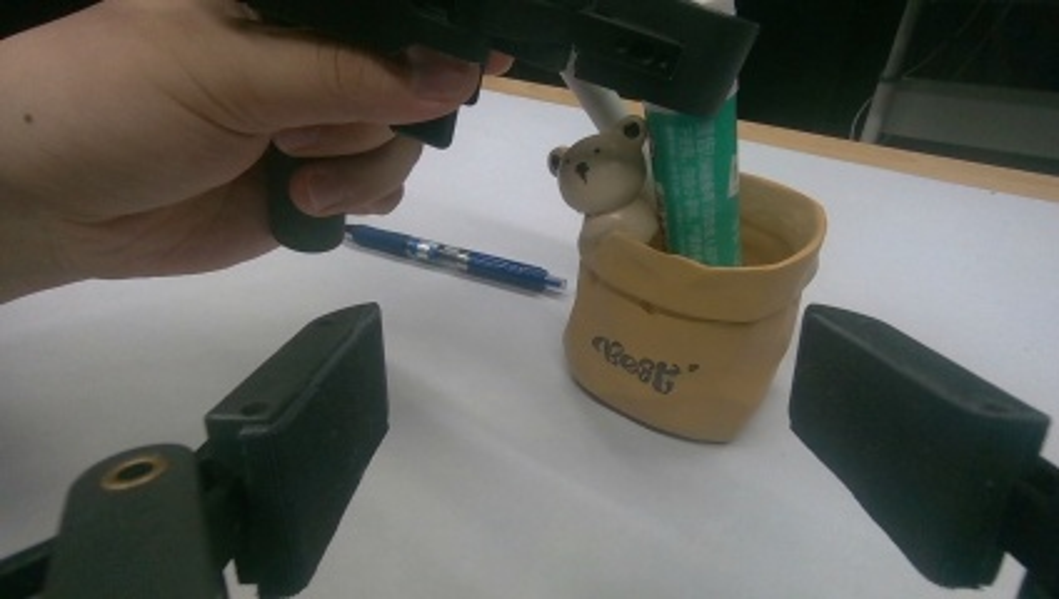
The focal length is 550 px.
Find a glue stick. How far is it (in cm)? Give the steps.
Position in the image: (693, 141)
Edges: (655, 179), (737, 177)
Span in pixels = √((737 - 655)² + (179 - 177)²) = 82 px
True span ≈ 2.3 cm
Distance = focal length · true span / span in pixels = 550 · 2.3 / 82 = 15.4 cm
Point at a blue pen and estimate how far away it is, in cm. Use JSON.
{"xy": [488, 268], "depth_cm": 28.4}
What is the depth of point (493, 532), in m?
0.173
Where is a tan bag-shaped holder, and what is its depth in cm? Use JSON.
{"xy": [683, 325], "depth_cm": 16.7}
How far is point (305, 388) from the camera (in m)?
0.069
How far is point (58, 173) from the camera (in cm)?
13.1
